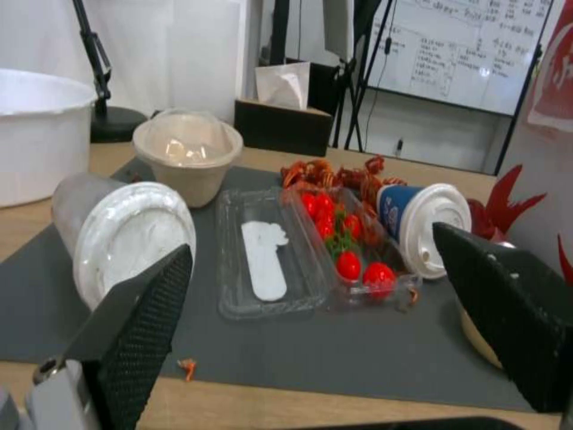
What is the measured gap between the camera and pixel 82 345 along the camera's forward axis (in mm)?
70

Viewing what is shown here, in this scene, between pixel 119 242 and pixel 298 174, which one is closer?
pixel 119 242

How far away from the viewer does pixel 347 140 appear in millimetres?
2503

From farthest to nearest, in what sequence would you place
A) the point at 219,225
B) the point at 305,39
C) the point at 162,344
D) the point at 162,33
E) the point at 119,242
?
the point at 305,39 → the point at 162,33 → the point at 219,225 → the point at 119,242 → the point at 162,344

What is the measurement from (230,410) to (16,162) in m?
0.33

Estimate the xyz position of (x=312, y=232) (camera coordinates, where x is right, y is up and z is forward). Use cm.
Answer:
(3.1, -1.3, 33.9)

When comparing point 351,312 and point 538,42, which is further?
point 538,42

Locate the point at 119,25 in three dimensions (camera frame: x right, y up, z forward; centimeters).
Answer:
(-39.4, 34.1, 68.1)

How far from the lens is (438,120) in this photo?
112.71 inches

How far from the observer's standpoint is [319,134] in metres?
0.69

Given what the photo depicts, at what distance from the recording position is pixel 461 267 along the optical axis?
99 millimetres

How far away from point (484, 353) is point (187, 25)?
69.1 centimetres

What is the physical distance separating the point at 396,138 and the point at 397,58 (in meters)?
0.66

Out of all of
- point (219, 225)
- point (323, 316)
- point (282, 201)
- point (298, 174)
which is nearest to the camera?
point (323, 316)

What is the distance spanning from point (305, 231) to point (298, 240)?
1.3cm

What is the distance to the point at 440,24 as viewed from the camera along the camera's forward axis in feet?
7.58

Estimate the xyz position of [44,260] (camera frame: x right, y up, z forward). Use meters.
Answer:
(-0.232, -0.031, 0.276)

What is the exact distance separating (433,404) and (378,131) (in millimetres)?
2849

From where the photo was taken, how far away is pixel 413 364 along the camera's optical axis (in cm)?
24.2

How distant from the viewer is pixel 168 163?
0.33 m

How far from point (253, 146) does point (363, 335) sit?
0.48 meters

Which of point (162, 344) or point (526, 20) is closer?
point (162, 344)

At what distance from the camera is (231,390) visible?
200 mm
